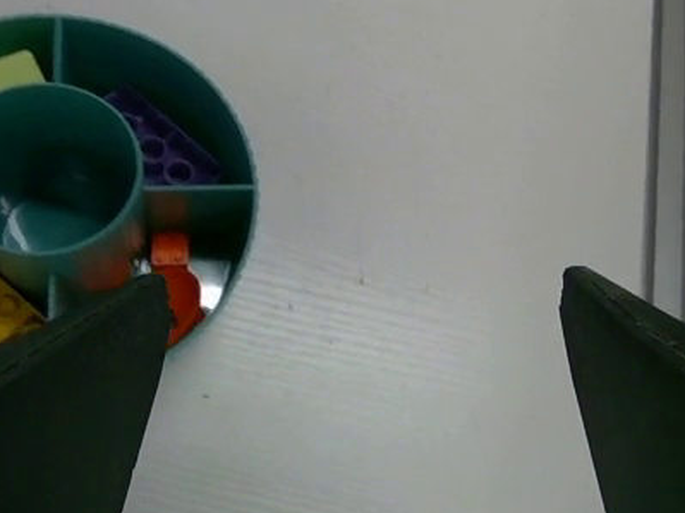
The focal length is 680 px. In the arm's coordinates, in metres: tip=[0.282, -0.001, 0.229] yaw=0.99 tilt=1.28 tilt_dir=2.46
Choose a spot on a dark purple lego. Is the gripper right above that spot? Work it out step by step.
Dark purple lego: at (175, 162)
Going straight down, the gripper lands at: (251, 392)
Error right in the picture ≈ -0.046 m
Error up in the picture ≈ 0.094 m
Picture right, in the arm's axes = (cos(yaw), sin(yaw)) = (cos(0.99), sin(0.99)) = (0.549, 0.836)
Picture up, in the arm's axes = (-sin(yaw), cos(yaw)) = (-0.836, 0.549)
Move = error right × picture right + error up × picture up = -0.046 × (0.549, 0.836) + 0.094 × (-0.836, 0.549) = (-0.104, 0.013) m
Goal = tip + move = (0.282, -0.001) + (-0.104, 0.013) = (0.178, 0.012) m
Distance to move = √((-0.104)² + 0.013²) = 0.105 m
Lined up (within 0.02 m)? 0.105 ≥ 0.02, so no
